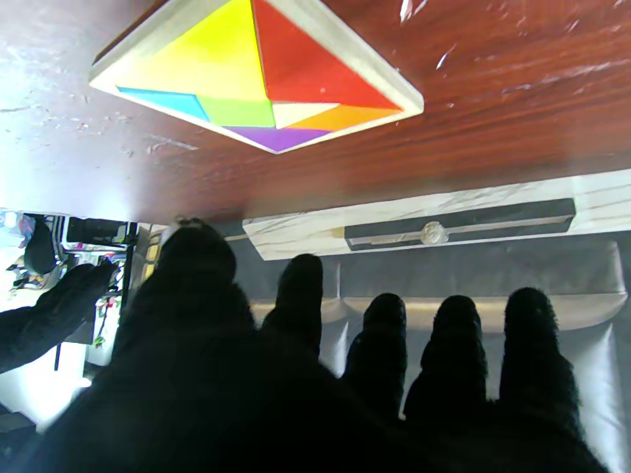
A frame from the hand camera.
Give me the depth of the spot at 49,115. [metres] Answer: I'd estimate 0.274 metres.
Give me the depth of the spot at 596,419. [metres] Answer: I'd estimate 0.417 metres.
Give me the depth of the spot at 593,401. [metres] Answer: I'd estimate 0.422 metres.
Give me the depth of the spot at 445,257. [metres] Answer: I'd estimate 0.563 metres.
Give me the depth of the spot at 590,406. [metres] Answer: I'd estimate 0.423 metres.
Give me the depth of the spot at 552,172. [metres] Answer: I'd estimate 0.339 metres.
